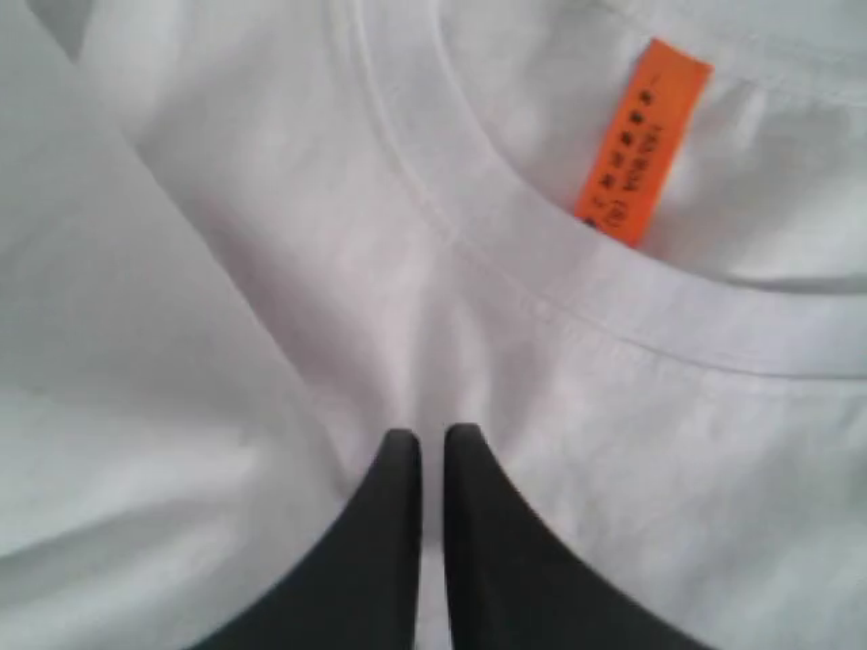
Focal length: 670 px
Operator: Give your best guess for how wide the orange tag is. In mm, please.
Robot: The true width of the orange tag is 15 mm.
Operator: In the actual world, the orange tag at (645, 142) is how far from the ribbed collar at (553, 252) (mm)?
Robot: Between the orange tag and the ribbed collar, the distance is 32 mm.
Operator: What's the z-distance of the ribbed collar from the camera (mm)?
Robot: The ribbed collar sits 148 mm from the camera.
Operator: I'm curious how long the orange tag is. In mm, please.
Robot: At full length, the orange tag measures close to 44 mm.
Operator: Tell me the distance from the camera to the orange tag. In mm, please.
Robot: The distance between the lens and the orange tag is 149 mm.
